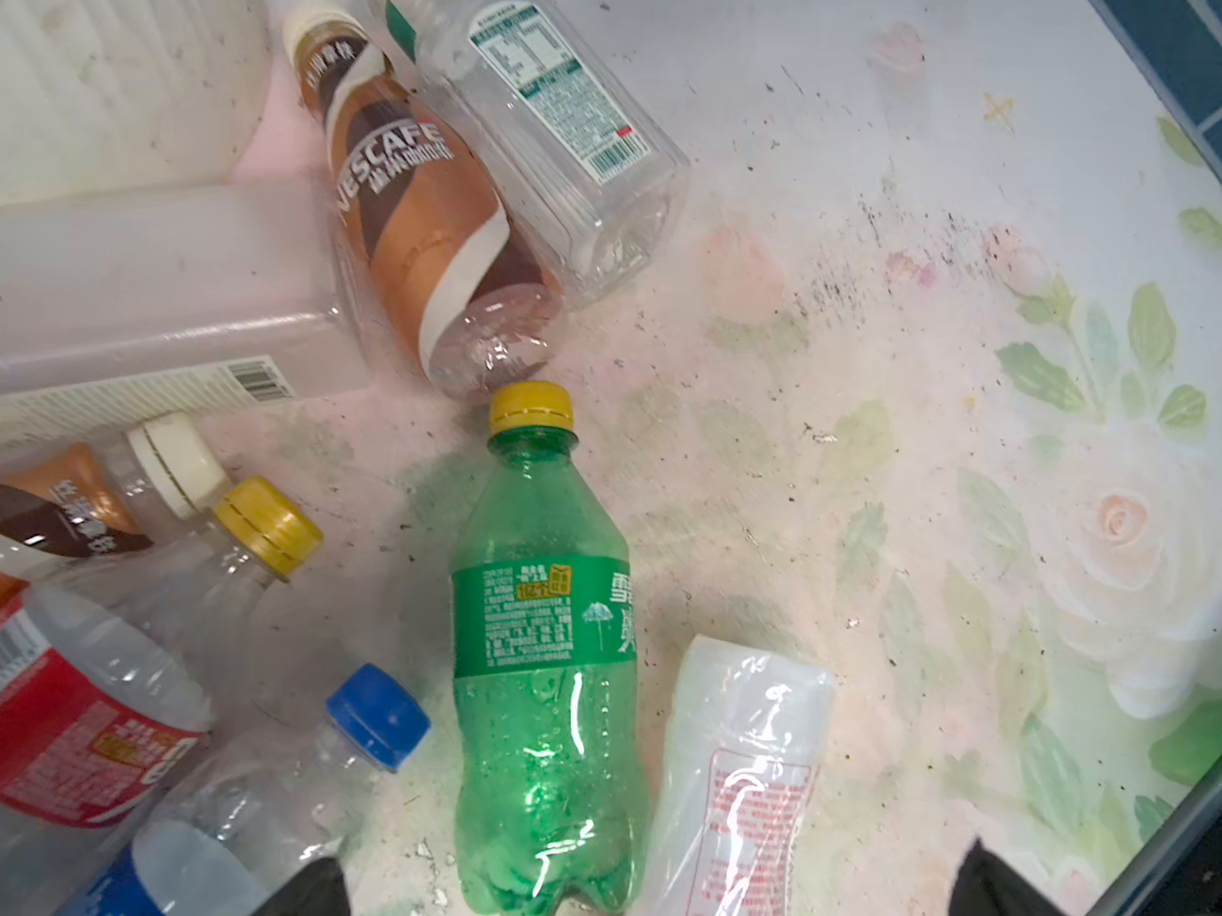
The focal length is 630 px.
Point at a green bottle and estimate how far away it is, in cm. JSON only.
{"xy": [541, 682], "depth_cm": 18.6}
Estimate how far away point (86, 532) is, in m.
0.194
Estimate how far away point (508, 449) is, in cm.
22.3
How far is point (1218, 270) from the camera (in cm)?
37.5
